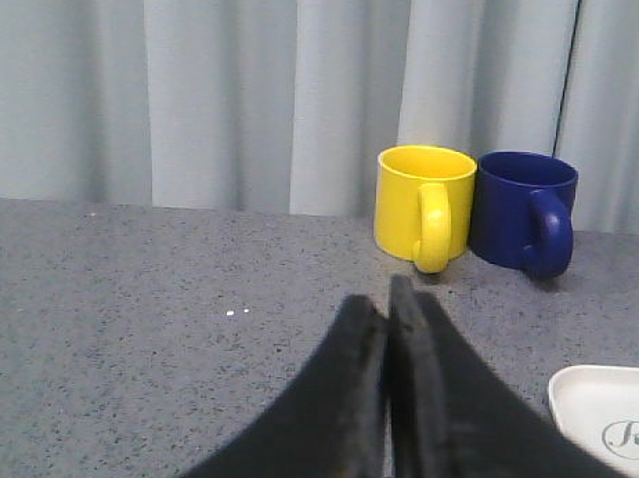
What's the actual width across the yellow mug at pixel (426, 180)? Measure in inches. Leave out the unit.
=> 3.3
